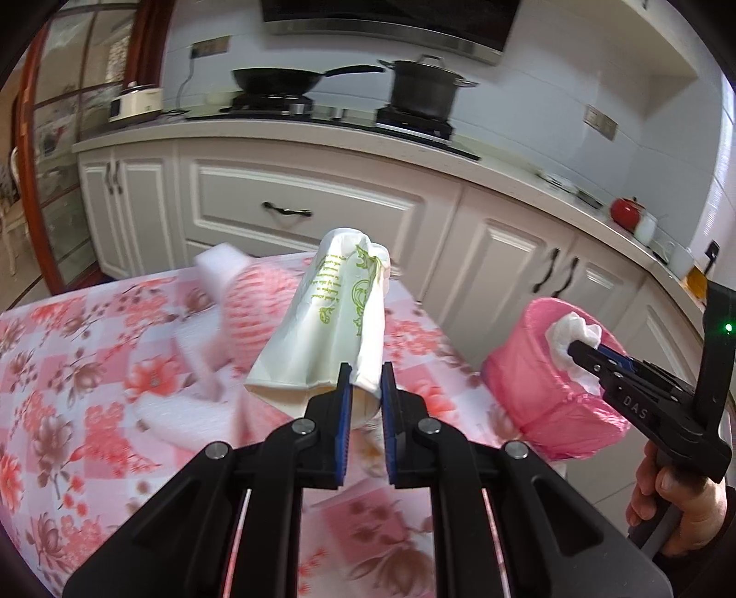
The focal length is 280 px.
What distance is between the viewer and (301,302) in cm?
13.3

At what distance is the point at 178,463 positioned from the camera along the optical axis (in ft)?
0.583

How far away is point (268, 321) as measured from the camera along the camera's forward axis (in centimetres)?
20.3

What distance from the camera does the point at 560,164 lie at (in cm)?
85.7

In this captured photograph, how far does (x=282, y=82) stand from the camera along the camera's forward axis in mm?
624

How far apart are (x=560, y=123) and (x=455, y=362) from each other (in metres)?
1.103

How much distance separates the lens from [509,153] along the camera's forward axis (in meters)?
0.898

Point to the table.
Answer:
(69, 368)

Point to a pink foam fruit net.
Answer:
[261, 303]

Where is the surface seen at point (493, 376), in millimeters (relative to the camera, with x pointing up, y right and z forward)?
(-102, 173, 352)

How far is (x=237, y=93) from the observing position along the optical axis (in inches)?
26.88

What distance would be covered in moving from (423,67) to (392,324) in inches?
26.10

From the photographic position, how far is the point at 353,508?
189 millimetres

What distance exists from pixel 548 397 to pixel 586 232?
1.452 ft

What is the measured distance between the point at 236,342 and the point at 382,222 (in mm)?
471

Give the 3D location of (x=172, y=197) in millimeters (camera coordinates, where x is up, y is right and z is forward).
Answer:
(316, -583, 664)

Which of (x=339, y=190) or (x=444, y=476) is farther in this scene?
(x=339, y=190)

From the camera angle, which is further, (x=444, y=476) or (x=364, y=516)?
(x=364, y=516)

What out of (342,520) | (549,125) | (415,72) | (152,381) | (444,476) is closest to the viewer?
(444,476)

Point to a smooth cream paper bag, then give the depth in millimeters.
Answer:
(329,329), 129 millimeters
